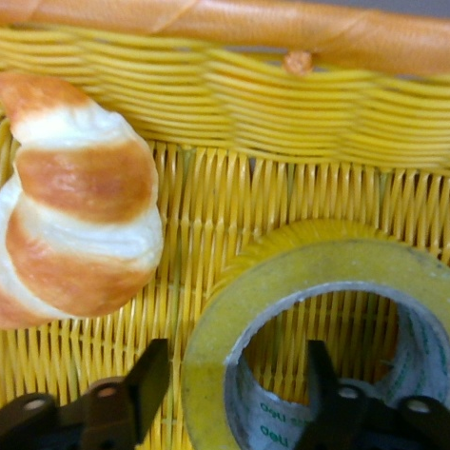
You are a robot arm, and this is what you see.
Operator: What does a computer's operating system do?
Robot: It manages the hardware and lets other programs run.
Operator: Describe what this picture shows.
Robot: A view from above into a yellow woven basket holding a croissant-like bread and a roll of tape, with two black gripper fingers at the bottom edge.
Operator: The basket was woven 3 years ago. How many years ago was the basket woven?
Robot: 3 years ago
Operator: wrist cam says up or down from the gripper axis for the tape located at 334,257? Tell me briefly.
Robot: Needs to go up.
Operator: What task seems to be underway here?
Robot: A gripper seems to be picking up or placing items in a basket.
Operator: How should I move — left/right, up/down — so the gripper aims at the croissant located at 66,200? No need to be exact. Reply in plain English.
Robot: Needs 2 inches left and 3 inches up to point at the croissant located at 66,200.
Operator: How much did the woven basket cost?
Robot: Can't tell from the photo.
